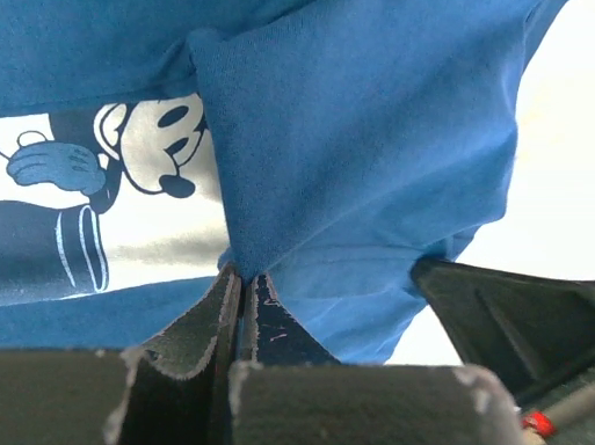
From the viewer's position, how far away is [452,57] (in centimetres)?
23.8

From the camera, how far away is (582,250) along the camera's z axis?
513mm

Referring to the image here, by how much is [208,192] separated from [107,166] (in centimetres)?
4.7

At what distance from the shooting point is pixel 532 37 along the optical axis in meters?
0.283

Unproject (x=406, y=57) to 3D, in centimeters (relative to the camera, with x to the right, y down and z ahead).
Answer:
(5.2, -8.0, 22.1)

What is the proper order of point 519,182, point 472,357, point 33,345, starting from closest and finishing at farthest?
point 33,345 → point 472,357 → point 519,182

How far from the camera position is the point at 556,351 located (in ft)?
0.642

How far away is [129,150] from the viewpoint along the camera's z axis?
0.175 metres

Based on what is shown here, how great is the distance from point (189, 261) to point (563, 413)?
6.50 inches

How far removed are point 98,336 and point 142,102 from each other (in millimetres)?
113

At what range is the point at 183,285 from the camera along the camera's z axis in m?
0.223

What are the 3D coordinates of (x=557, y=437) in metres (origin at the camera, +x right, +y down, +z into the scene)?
(0.096, 0.080, 0.174)

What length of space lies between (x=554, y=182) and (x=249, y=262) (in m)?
0.347

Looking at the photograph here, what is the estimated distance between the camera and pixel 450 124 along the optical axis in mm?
229

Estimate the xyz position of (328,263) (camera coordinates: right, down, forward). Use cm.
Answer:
(1.5, 2.0, 22.3)

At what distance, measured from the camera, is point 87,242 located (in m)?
0.183

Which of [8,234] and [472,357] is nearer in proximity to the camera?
[8,234]

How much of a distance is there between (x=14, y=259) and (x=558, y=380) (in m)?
0.218

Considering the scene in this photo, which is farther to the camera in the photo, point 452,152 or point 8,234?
point 452,152

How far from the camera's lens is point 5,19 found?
0.432 ft

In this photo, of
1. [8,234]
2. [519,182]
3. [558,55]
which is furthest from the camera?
[519,182]

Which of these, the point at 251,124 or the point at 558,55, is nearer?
the point at 251,124

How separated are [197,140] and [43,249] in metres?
0.076
